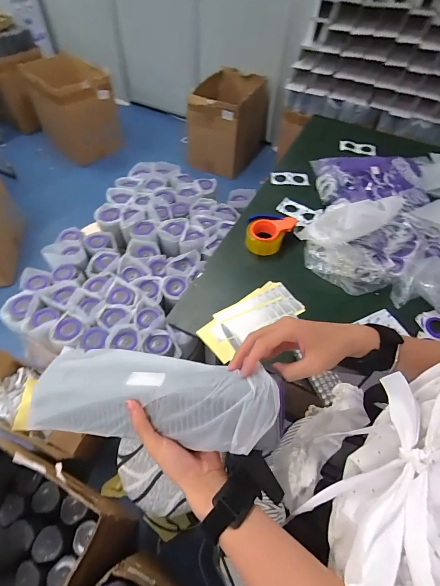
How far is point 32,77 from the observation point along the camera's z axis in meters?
2.109

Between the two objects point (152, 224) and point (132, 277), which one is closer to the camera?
point (132, 277)

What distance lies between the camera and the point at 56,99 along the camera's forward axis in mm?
2197

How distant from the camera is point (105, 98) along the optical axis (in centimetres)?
235.4

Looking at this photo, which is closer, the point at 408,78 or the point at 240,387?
the point at 240,387

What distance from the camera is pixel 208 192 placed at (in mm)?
1296

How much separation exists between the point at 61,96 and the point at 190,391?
253.0cm

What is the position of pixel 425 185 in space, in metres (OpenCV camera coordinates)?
(0.731, -0.383, 1.157)

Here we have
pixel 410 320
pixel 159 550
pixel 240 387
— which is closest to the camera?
pixel 240 387

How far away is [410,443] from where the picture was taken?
23.6cm

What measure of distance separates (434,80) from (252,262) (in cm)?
169.5

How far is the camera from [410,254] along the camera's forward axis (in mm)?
893

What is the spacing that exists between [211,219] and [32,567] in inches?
44.40

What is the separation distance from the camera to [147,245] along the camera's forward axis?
1.115 meters

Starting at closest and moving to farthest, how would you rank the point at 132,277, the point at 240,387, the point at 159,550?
the point at 240,387
the point at 132,277
the point at 159,550

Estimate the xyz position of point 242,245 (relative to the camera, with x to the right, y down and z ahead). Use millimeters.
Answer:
(65, -139, 939)

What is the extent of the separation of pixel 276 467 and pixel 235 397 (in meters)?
0.138

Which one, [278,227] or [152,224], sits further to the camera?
[152,224]

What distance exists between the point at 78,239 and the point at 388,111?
186.0 centimetres

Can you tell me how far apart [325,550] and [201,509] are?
13.4 centimetres

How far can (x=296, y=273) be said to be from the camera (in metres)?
0.913

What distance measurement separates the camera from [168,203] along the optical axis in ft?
4.061

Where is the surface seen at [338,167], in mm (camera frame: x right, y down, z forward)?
(412, -438, 1132)
